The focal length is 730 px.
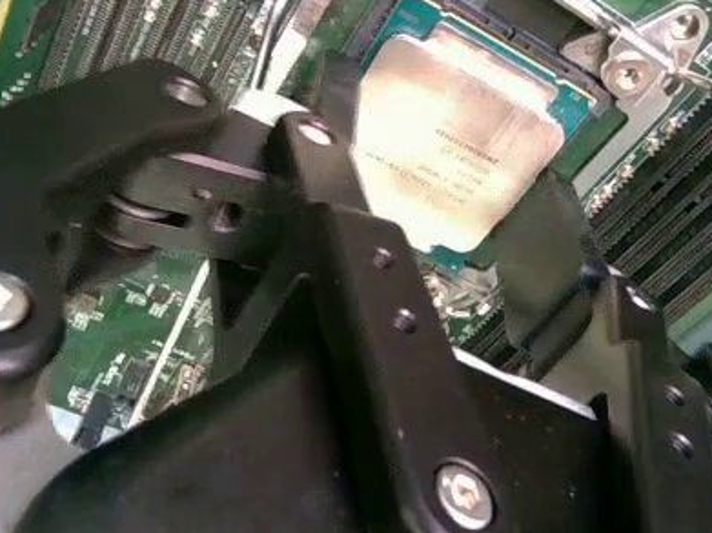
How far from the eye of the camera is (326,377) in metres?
0.076

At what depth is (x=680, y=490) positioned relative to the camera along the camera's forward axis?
0.080 meters

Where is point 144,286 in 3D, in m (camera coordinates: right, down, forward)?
(-0.055, 0.005, 0.191)

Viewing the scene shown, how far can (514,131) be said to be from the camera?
5.67 inches

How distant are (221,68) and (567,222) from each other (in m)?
0.075

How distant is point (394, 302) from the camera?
0.262ft

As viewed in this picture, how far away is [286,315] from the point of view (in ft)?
0.293

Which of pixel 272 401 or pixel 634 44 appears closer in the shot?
pixel 272 401

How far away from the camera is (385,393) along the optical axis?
6.9 cm

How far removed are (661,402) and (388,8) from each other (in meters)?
0.085

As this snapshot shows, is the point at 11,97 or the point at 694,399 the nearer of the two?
the point at 694,399

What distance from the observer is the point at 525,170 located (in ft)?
0.492

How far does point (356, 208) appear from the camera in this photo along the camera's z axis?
0.317 feet

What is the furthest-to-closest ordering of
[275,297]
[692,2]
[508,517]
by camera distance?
[692,2], [275,297], [508,517]

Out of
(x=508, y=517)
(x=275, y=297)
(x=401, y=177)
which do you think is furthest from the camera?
(x=401, y=177)

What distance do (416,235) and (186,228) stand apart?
0.224ft

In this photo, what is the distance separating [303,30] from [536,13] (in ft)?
0.150

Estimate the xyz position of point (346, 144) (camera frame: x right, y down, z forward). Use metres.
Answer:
(-0.001, -0.019, 0.109)

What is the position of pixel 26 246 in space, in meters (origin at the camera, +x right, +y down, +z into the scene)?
(-0.032, -0.002, 0.070)

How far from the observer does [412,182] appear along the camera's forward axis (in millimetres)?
153

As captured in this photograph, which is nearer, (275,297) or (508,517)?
(508,517)

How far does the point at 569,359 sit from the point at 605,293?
0.012m

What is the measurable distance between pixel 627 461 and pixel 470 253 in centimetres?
9.4
